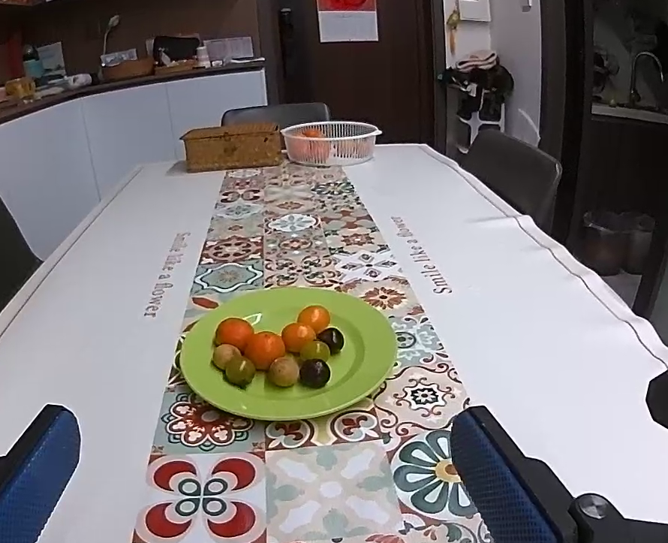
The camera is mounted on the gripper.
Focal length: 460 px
As for point (x=179, y=377) and point (x=239, y=10), the farther away is point (x=239, y=10).
As the crow flies, point (x=239, y=10) to point (x=179, y=377) is 216.8 cm.
The distance from the camera to point (x=415, y=410) is 40.6 cm.
Taking point (x=278, y=347) as the reference, point (x=25, y=158) is farther away by 90.9 cm.
Point (x=228, y=399) sits 39.6 cm from the camera.
From point (x=228, y=399) to point (x=278, y=347) it is 7.7 cm.
In this image, the depth of point (x=260, y=151) is roughly 116.8 cm.
